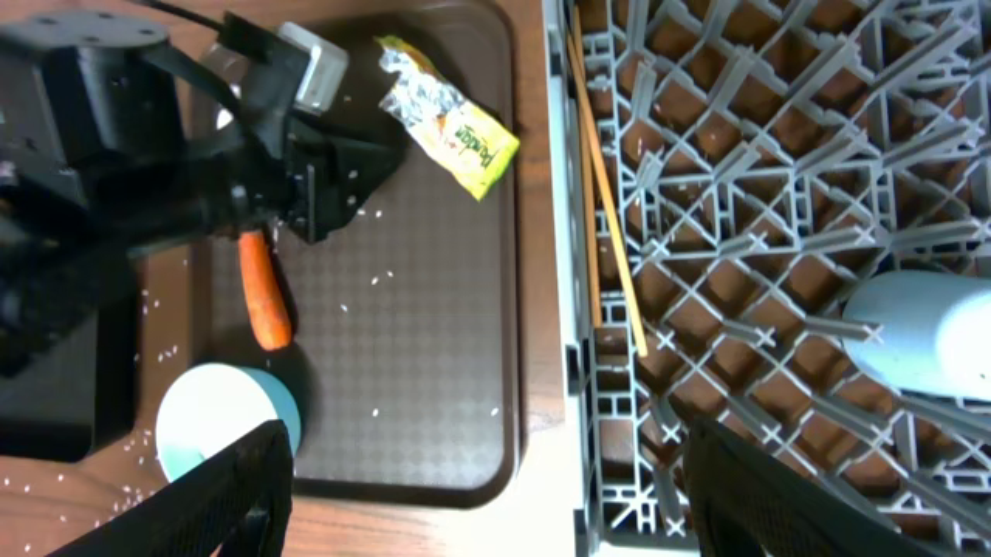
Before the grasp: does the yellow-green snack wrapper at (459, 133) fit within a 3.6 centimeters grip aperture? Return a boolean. False
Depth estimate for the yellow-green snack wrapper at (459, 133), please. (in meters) Roughly 0.393 meters
